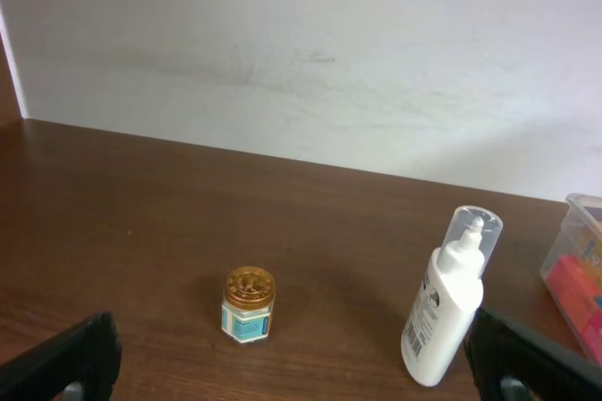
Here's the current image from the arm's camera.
Starting your eye at the small gold-lidded jar @ (250, 290) in the image and moving it to the bottle @ (448, 300), does your gaze move left or right? -> right
In the camera view, does sliding the bottle @ (448, 300) away from the small gold-lidded jar @ (250, 290) mean moving it left or right? -> right
